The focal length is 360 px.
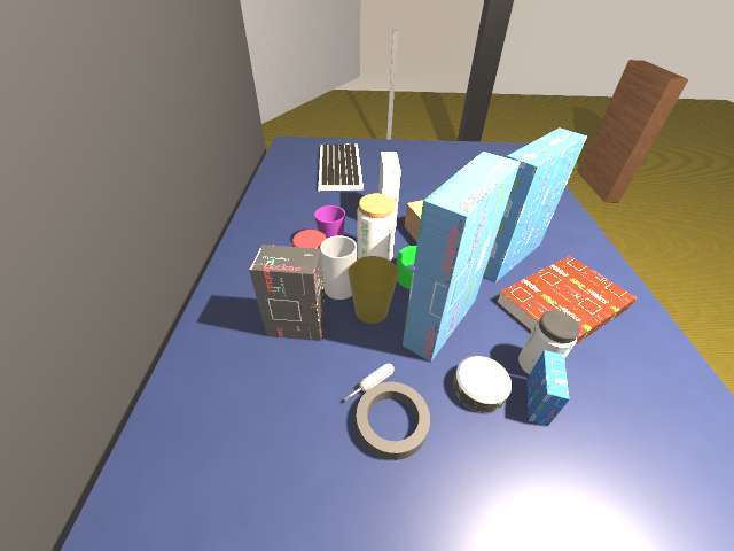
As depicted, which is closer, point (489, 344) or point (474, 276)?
point (474, 276)

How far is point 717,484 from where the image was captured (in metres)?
0.487

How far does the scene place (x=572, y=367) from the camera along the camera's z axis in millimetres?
618

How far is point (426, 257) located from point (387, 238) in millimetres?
262

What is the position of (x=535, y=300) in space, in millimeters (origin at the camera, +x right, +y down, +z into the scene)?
(325, 48, 693)

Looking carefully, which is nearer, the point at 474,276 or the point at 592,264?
the point at 474,276

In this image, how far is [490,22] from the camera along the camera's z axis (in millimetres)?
2189

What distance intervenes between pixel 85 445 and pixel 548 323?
70.0 cm

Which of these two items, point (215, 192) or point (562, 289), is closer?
point (562, 289)

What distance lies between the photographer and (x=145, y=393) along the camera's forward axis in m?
0.568

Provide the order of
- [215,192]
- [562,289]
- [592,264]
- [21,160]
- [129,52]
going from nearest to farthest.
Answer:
[21,160]
[129,52]
[562,289]
[592,264]
[215,192]

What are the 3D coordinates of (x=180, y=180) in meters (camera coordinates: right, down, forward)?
(-0.393, -0.199, 0.756)

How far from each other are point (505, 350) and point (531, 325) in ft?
0.259

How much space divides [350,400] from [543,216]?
55.1cm

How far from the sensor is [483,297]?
0.738 metres

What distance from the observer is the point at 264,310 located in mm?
605

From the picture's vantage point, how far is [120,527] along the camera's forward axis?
1.436 ft

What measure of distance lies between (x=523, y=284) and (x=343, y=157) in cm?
71.7

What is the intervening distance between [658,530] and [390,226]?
59.6 cm

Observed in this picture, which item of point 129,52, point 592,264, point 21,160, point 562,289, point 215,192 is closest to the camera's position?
point 21,160

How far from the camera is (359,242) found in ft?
2.531

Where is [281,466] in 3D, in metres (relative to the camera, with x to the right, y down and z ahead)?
(-0.117, 0.262, 0.492)

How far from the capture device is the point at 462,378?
559mm
